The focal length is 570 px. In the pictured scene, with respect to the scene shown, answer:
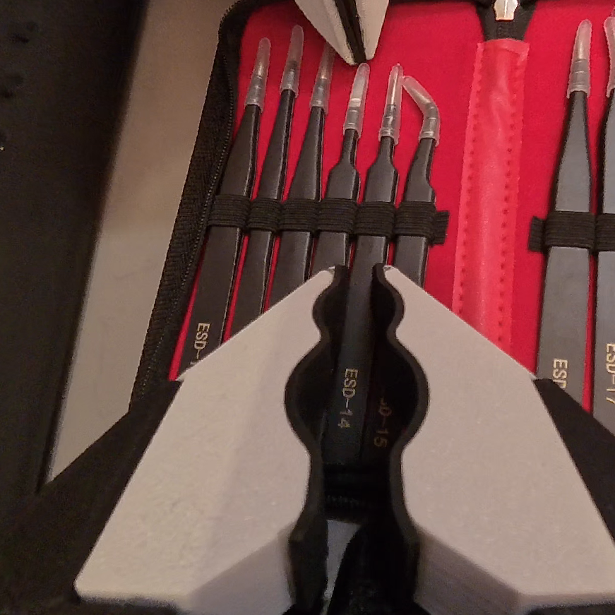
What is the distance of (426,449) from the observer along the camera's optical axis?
79mm

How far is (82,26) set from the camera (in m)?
0.202

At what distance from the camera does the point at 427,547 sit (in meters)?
0.067

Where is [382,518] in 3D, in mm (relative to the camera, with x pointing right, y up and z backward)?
(20, -53, -138)

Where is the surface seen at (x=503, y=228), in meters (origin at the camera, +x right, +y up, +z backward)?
(0.055, 0.021, -0.154)

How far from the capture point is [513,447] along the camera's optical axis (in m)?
0.079

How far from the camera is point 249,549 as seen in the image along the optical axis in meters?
0.067

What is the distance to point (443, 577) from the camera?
2.62 inches

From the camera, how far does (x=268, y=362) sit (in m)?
0.099

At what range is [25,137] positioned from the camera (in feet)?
0.614

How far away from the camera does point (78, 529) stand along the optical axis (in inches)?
2.82
